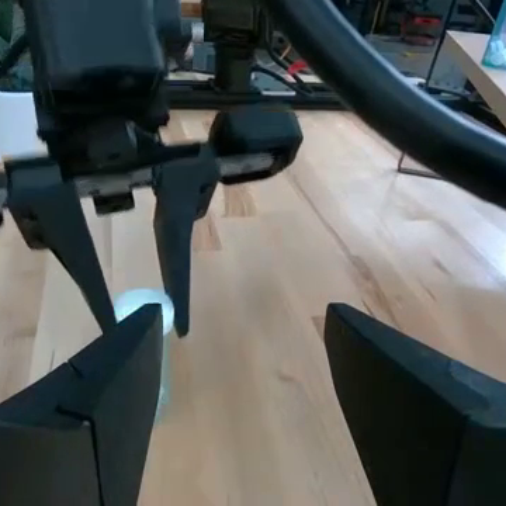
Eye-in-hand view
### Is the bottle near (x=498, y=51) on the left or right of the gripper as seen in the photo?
right

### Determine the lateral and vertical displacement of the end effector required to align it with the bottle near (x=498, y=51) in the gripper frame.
190 mm right / 73 mm up

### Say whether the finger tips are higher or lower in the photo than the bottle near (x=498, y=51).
lower

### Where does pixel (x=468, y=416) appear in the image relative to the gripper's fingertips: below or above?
below

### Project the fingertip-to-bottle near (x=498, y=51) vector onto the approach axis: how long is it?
250 mm

